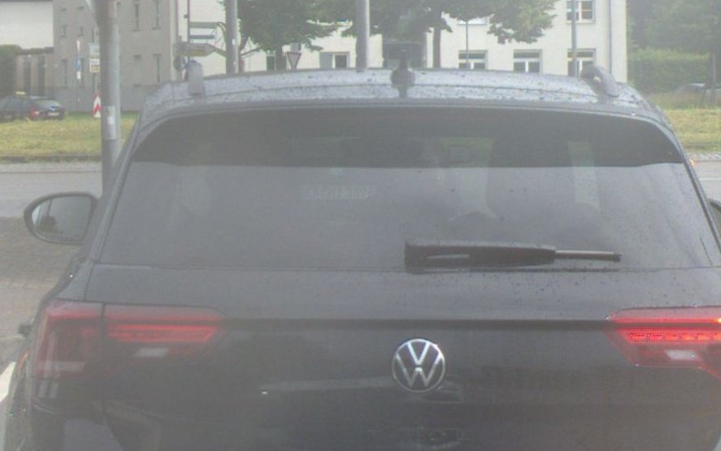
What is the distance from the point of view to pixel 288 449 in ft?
20.0

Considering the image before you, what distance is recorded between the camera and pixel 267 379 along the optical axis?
6.12 m

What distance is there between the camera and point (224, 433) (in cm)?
613

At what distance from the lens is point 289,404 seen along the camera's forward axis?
6.10m

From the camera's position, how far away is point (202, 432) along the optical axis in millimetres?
6132
